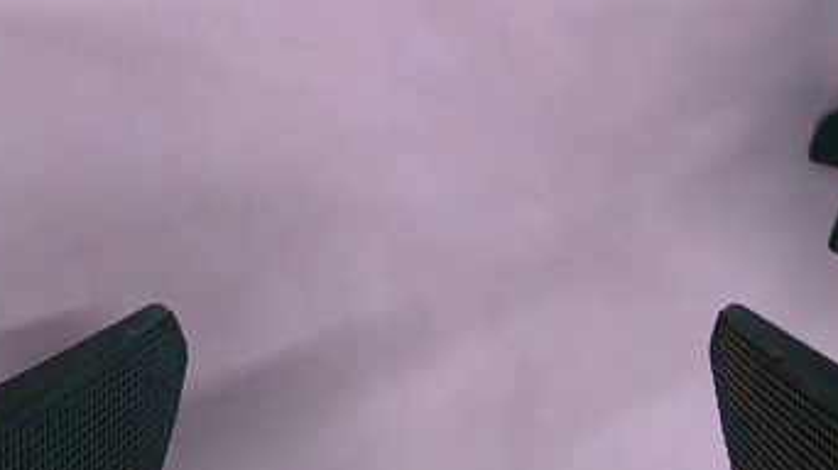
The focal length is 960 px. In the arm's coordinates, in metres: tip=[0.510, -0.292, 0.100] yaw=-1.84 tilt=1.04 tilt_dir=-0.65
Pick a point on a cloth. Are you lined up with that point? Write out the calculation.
Cloth: pixel (422, 89)
Going straight down, the gripper lands at: (302, 308)
Error right in the picture ≈ 0.027 m
Error up in the picture ≈ 0.048 m
Picture right, in the arm's axes = (cos(yaw), sin(yaw)) = (cos(-1.84), sin(-1.84)) = (-0.266, -0.964)
Picture up, in the arm's axes = (-sin(yaw), cos(yaw)) = (0.964, -0.266)
Move = error right · picture right + error up · picture up = 0.027 · (-0.266, -0.964) + 0.048 · (0.964, -0.266) = (0.039, -0.039) m
New position = tip + move = (0.510, -0.292) + (0.039, -0.039) = (0.549, -0.331) m
Length of the move = √(0.039² + (-0.039)²) = 0.055 m
Lined up (within 0.02 m)? 0.055 ≥ 0.02, so no
